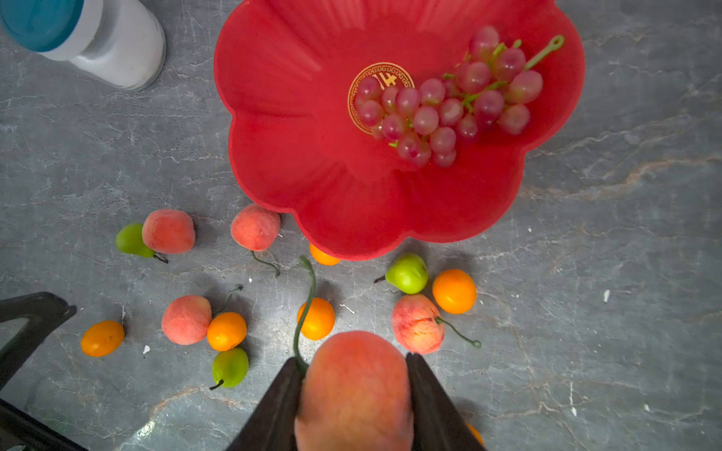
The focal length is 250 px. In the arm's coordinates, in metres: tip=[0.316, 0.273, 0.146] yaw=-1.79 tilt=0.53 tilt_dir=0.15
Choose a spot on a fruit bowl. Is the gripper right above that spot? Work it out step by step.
Fruit bowl: at (297, 164)
Going straight down, the gripper lands at: (350, 368)
Offset right in the image ~ -0.072 m
Offset up in the image ~ 0.104 m
Image right, in the arm's axes = (cos(yaw), sin(yaw)) = (cos(-1.79), sin(-1.79)) = (-0.217, -0.976)
Image up, in the arm's axes = (-sin(yaw), cos(yaw)) = (0.976, -0.217)
Move = offset right * image right + offset up * image up = -0.072 * (-0.217, -0.976) + 0.104 * (0.976, -0.217) = (0.117, 0.048) m
New position = tip + move = (0.316, 0.273) + (0.117, 0.048) = (0.433, 0.321) m
Length of the move = sqrt(0.117**2 + 0.048**2) = 0.126 m
Lined up (within 0.02 m)? 0.126 >= 0.02, so no
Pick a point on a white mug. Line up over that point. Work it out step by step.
White mug: at (113, 51)
Going straight down, the gripper lands at: (350, 368)
Offset right in the image ~ -0.236 m
Offset up in the image ~ 0.201 m
Image right, in the arm's axes = (cos(yaw), sin(yaw)) = (cos(-1.79), sin(-1.79)) = (-0.217, -0.976)
Image up, in the arm's axes = (-sin(yaw), cos(yaw)) = (0.976, -0.217)
Move = offset right * image right + offset up * image up = -0.236 * (-0.217, -0.976) + 0.201 * (0.976, -0.217) = (0.247, 0.187) m
New position = tip + move = (0.316, 0.273) + (0.247, 0.187) = (0.563, 0.460) m
Length of the move = sqrt(0.247**2 + 0.187**2) = 0.310 m
Already lined up (within 0.02 m)? 0.310 >= 0.02, so no
